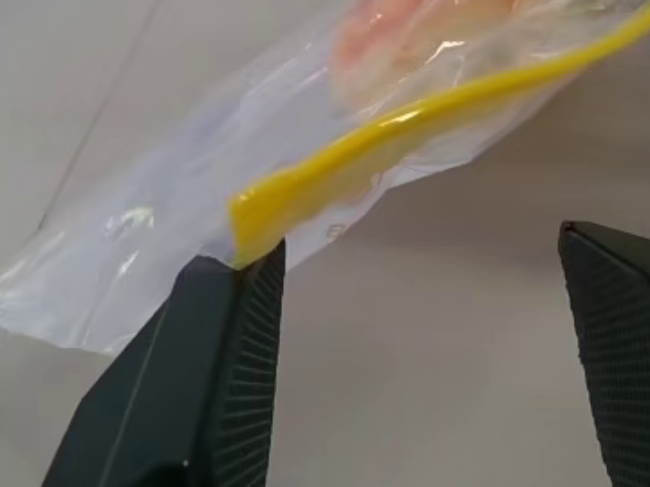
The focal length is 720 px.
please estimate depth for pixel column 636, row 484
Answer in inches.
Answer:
3.1 inches
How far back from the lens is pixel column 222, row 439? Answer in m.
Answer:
0.064 metres
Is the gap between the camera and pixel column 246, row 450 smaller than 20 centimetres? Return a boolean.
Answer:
True
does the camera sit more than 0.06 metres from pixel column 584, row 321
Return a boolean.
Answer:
True
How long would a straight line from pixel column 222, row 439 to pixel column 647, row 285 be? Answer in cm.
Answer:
4.6 centimetres
